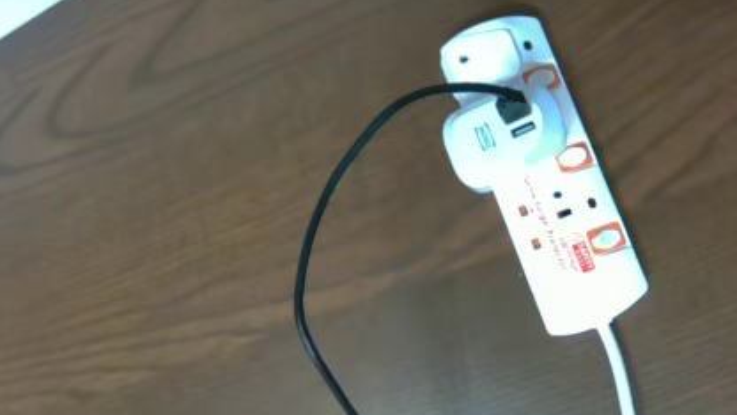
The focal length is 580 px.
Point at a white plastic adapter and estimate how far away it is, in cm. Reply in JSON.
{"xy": [518, 162], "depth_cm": 33.3}
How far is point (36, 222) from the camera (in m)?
0.52
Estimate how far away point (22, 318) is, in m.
0.52
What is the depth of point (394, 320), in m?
0.41
